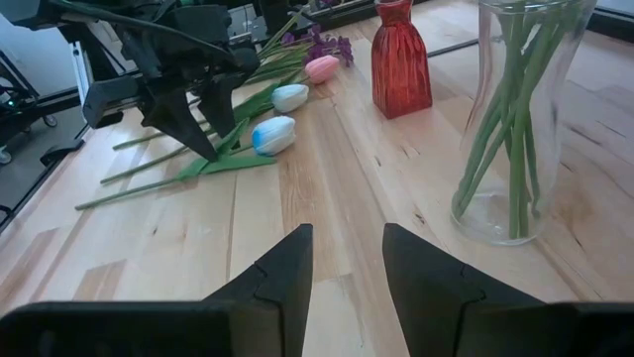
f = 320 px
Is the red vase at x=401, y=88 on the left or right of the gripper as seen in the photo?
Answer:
Right.
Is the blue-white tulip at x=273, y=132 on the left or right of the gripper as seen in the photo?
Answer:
Left.
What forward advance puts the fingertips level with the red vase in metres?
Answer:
About 0.245 metres.
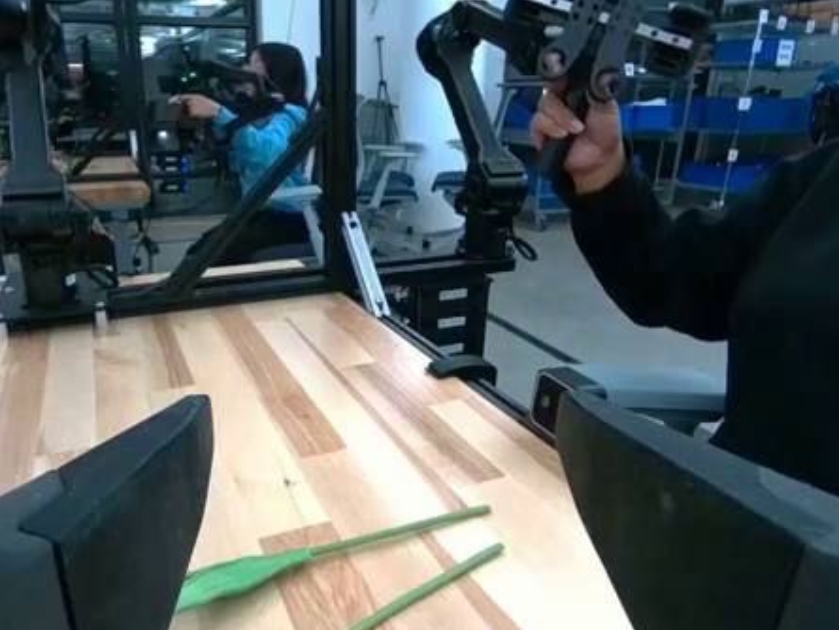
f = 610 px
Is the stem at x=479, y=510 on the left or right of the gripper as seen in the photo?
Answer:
Right.
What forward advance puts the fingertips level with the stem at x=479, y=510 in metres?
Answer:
About 0.239 metres.
